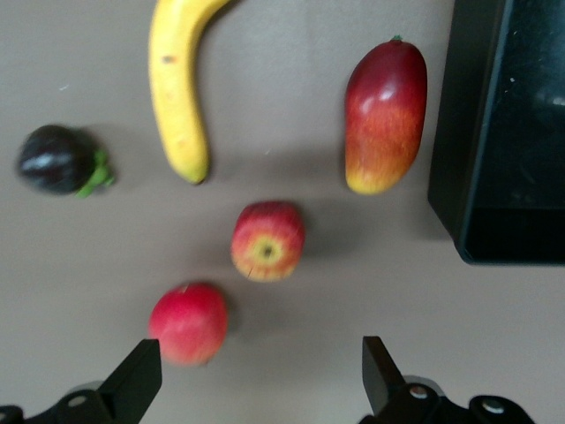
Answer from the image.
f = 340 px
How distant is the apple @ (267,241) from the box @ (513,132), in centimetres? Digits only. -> 24.0
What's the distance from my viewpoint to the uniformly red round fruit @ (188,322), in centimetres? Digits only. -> 32.3
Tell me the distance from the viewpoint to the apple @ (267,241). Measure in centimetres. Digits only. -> 29.2
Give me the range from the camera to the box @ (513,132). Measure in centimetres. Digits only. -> 30.4
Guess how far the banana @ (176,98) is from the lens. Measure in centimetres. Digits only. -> 27.6
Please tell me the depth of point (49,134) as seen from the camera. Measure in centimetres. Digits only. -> 28.4
